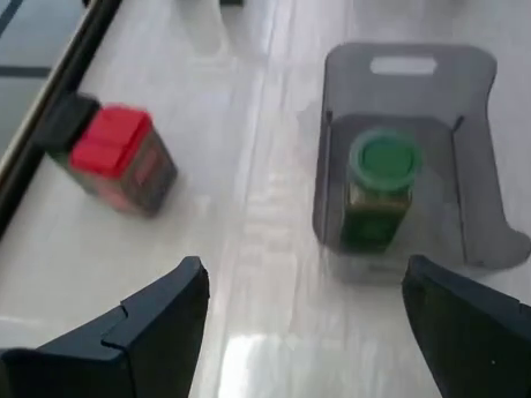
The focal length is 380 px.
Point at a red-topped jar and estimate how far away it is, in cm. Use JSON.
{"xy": [121, 162], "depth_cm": 28.8}
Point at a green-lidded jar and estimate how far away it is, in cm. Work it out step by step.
Location: (383, 169)
Edges: (346, 188), (411, 194)
Apparent size = √((411 - 346)² + (194 - 188)²) = 65 px
Real size ≈ 4.1 cm
Depth = focal length × real size / apparent size = 380 × 4.1 / 65 = 24.0 cm
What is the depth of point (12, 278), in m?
0.337
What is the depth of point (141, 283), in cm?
32.5
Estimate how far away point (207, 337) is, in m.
0.300
